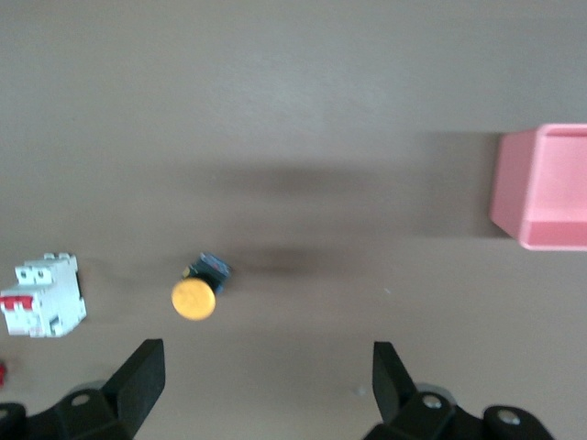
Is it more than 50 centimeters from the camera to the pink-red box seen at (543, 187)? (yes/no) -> no
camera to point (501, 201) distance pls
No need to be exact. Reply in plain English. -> Depth: 36 centimeters.
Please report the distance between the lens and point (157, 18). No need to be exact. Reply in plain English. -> 34 centimeters, roughly.
